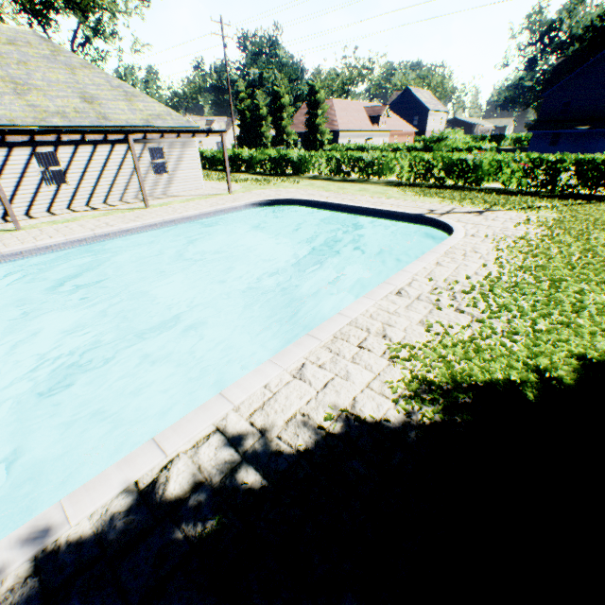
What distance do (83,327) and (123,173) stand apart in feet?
32.8

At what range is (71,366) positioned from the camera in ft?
26.2

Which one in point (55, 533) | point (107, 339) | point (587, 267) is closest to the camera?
point (55, 533)

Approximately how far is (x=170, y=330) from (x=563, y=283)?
10242mm

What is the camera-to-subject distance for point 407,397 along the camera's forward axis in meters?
3.64

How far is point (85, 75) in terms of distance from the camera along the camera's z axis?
15.5 metres

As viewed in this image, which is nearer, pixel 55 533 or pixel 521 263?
pixel 55 533

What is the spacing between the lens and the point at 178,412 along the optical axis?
21.8 ft

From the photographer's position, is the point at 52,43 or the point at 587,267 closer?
the point at 587,267

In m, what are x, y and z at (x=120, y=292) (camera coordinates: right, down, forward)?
(-7.11, -0.39, 11.82)

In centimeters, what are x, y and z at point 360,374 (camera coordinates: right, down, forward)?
(77, 96, 403)

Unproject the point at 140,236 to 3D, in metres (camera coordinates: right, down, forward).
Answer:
(-6.29, -2.55, 11.74)

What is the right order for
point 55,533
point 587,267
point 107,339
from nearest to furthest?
point 55,533 → point 587,267 → point 107,339

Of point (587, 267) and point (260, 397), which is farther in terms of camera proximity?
point (587, 267)

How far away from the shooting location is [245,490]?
268 centimetres

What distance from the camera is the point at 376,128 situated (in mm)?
49438

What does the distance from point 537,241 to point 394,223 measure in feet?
17.0

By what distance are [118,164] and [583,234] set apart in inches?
775

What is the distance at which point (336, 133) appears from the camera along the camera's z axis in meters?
43.0

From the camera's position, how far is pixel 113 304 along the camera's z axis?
1120 centimetres

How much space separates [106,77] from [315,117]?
30742 mm

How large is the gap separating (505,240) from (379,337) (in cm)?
665

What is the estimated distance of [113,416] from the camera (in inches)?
256
